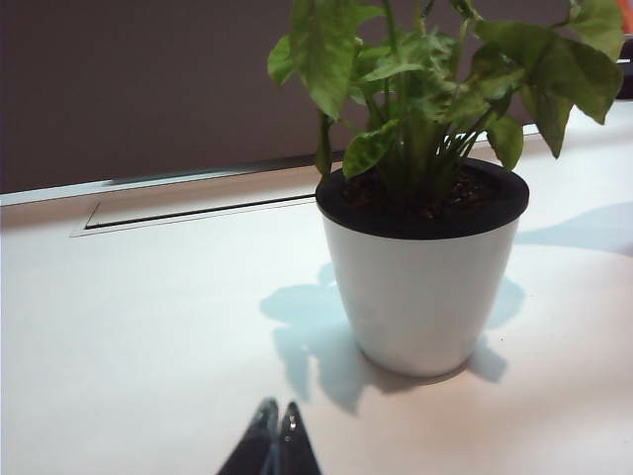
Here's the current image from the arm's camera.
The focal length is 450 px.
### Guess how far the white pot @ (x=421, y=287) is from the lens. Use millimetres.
It's roughly 257 millimetres from the lens.

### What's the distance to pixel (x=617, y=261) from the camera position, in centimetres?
That's 42.9 centimetres.

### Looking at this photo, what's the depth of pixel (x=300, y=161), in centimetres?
Its depth is about 73.0 centimetres.

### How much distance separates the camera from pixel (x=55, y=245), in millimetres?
It's about 537 millimetres away.

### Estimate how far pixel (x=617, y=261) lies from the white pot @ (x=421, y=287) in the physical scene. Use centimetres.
approx 28.1 centimetres

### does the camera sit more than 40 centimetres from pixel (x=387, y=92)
No.

